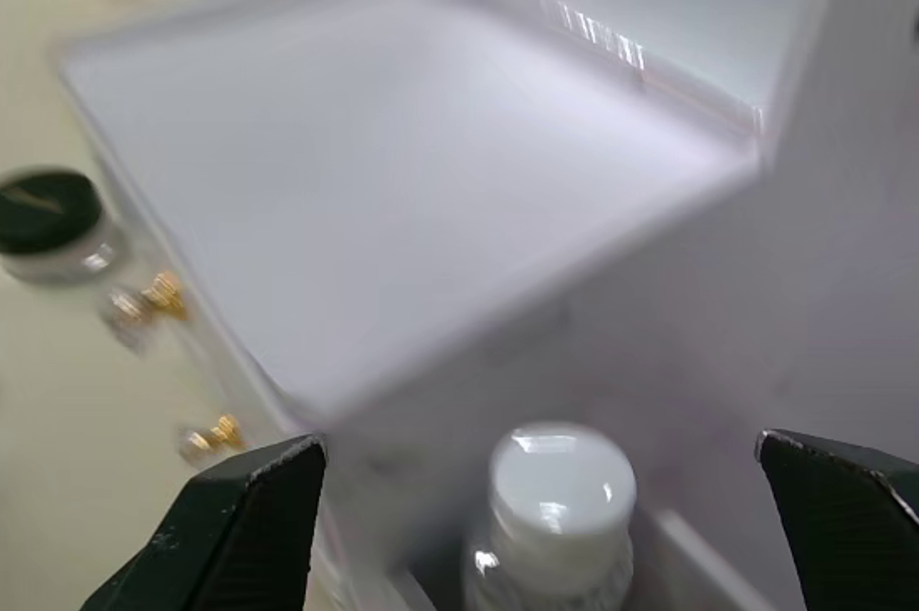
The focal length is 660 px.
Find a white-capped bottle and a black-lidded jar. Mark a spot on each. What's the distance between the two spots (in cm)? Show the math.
White-capped bottle: at (550, 558), depth: about 10.5 cm
Black-lidded jar: at (39, 221), depth: about 28.8 cm
Difference in the image plane: about 23.2 cm
Depth difference = 28.8 - 10.5 = 18.3 cm
Straight-line distance = sqrt(difference in the image plane^2 + depth difference^2) = sqrt(23.2^2 + 18.3^2) = 29.5 cm
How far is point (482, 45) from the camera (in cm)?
19.3
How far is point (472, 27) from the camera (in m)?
0.201
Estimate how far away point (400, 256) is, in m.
0.127
